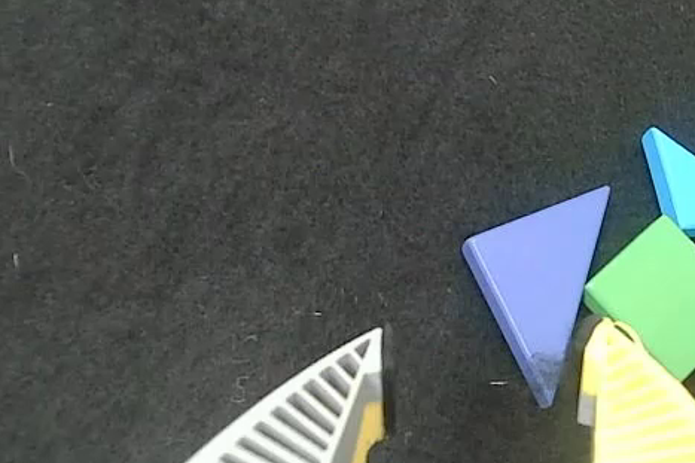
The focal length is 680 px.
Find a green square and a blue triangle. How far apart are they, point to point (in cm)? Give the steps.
Green square: at (660, 288), depth ≈ 18.3 cm
Blue triangle: at (527, 262), depth ≈ 17.9 cm
Difference across the image ≈ 3.7 cm
Depth difference = 18.3 − 17.9 = 0.4 cm
Straight-line distance = √(difference across the image² + depth difference²) = √(3.7² + 0.4²) = 3.7 cm
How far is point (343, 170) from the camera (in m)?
0.191
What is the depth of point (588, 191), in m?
0.201
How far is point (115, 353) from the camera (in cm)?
16.4
